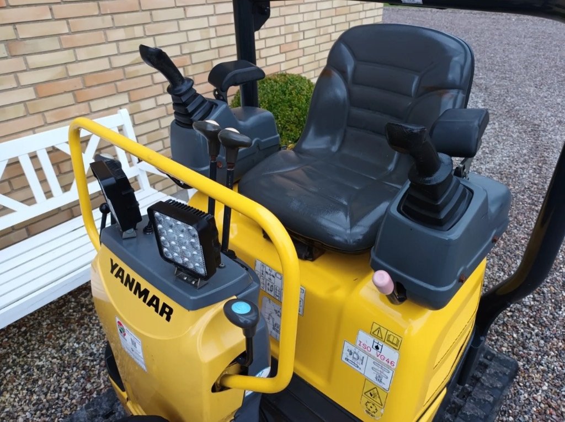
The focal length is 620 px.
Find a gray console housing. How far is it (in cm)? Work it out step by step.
Location: (438, 247)
Edges: (391, 277), (510, 198)
Span in pixels = sqrt((510 - 391)^2 + (277 - 198)^2) = 143 px
Real span: about 29.8 cm
Distance = focal length * real span / span in pixels = 620 * 29.8 / 143 = 129.2 cm
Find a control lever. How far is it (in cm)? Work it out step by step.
Location: (231, 159)
Edges: (224, 252), (233, 129)
Span in pixels = sqrt((233 - 224)^2 + (252 - 129)^2) = 123 px
Real span: about 25.6 cm
Distance = focal length * real span / span in pixels = 620 * 25.6 / 123 = 129.0 cm
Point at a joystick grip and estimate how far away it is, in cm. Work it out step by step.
Location: (414, 146)
Edges: (389, 122), (438, 169)
Span in pixels = sqrt((438 - 389)^2 + (169 - 122)^2) = 68 px
Real span: about 12.6 cm
Distance = focal length * real span / span in pixels = 620 * 12.6 / 68 = 114.9 cm
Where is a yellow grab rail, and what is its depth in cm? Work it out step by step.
Location: (229, 201)
Edges: (83, 117), (295, 341)
Span in pixels = sqrt((295 - 83)^2 + (341 - 117)^2) = 308 px
Real span: about 62.0 cm
Distance = focal length * real span / span in pixels = 620 * 62.0 / 308 = 124.8 cm
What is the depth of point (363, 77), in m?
1.864
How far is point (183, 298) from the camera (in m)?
1.282
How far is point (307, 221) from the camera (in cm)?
156.1
